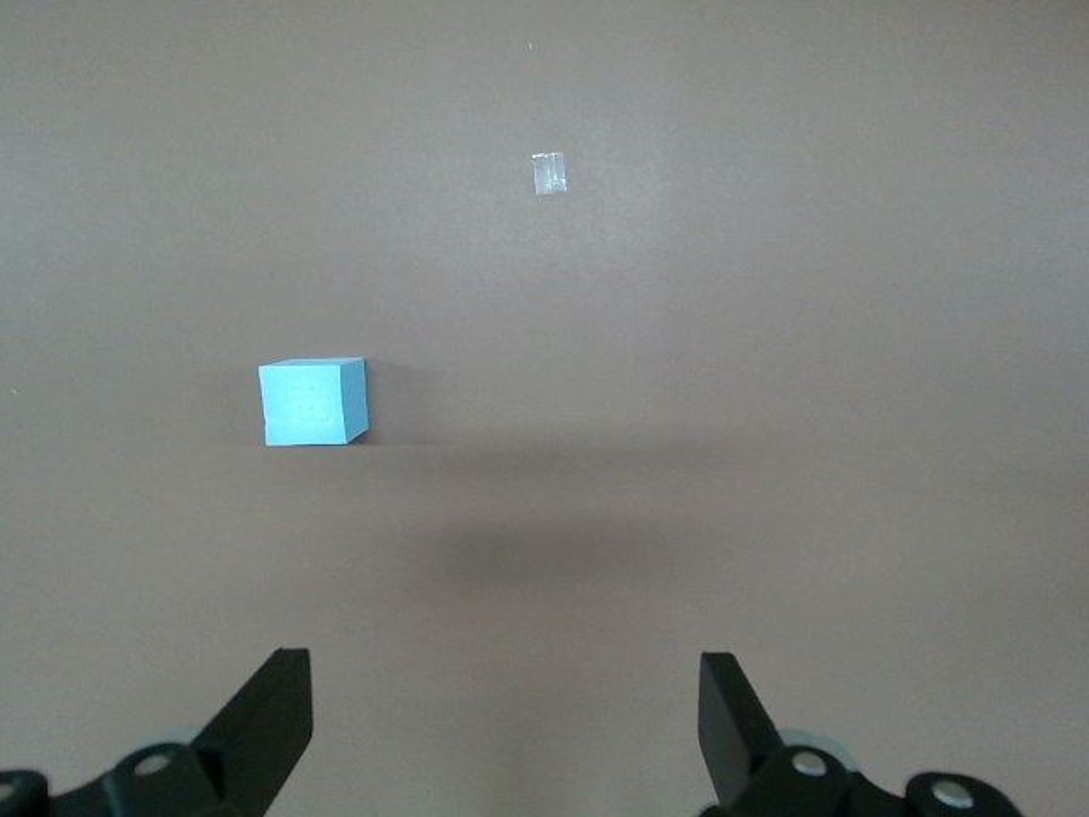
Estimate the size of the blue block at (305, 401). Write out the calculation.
True size ≈ 7.5 cm
Edge pixels: (263, 403), (365, 399)
Apparent size = sqrt((365 - 263)^2 + (403 - 399)^2) = 102 px
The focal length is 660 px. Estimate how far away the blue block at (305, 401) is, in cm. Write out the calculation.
Distance = focal length * true size / apparent size = 660 * 7.5 / 102 = 48.5 cm
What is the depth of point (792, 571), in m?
0.565
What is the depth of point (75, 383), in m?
0.538
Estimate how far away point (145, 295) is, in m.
0.522
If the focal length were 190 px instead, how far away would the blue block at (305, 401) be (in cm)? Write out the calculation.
Distance = focal length * true size / apparent size = 190 * 7.5 / 102 = 14.0 cm
